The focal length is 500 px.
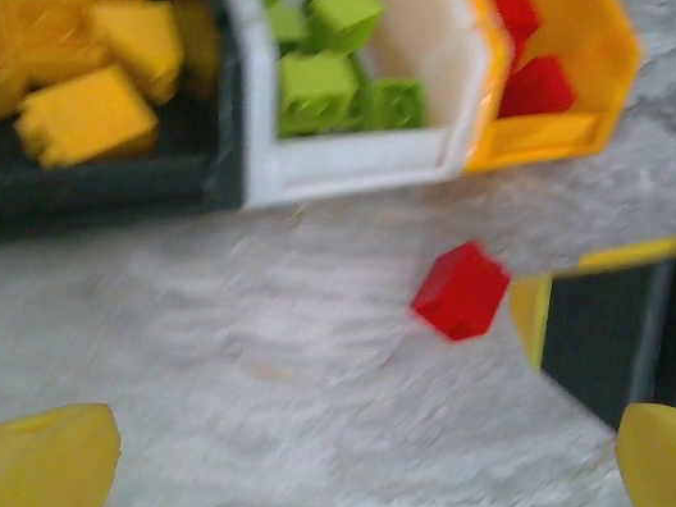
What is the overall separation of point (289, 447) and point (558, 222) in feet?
0.743

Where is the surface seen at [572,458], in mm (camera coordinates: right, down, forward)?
(133, 117, 280)

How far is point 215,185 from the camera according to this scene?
209 millimetres

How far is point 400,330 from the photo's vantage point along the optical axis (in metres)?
0.265

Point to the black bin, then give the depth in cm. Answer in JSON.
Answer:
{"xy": [97, 173], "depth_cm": 19.0}

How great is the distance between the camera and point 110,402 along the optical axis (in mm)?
208

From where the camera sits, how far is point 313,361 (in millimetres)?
243

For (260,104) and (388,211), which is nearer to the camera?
(260,104)

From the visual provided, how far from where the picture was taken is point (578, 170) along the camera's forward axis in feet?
1.159

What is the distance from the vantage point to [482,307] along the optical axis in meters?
0.251

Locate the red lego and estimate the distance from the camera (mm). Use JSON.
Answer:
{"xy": [461, 291], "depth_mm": 249}

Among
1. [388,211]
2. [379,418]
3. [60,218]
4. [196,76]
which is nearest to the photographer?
[60,218]

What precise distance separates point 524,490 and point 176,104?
26.9 centimetres

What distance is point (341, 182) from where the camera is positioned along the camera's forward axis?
23.9 centimetres

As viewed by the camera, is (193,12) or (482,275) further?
(482,275)

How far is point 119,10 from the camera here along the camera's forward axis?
222mm

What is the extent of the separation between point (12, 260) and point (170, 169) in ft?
0.254

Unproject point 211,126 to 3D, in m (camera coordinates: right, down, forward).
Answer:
(-0.052, -0.053, 0.209)

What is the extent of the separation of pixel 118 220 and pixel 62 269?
38 millimetres
